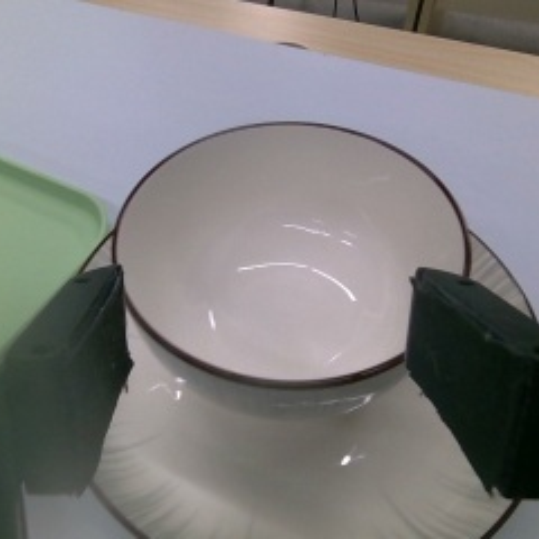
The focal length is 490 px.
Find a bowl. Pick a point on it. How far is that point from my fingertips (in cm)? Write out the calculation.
Where the fingertips would meet: pixel (262, 297), depth ~ 11.2 cm
Bowl: pixel (286, 221), depth ~ 20.4 cm
Ahead = object depth - fingertip depth = 20.4 - 11.2 = 9.2 cm
Right of the fingertips ~ 1.7 cm
Down from the fingertips ~ -2.6 cm
Total distance = sqrt(ahead**2 + right**2 + down**2) = sqrt(9.2**2 + 1.7**2 + (-2.6)**2) = 9.7 cm
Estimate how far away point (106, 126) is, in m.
0.33
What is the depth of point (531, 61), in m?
0.39
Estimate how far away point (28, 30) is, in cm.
42.9
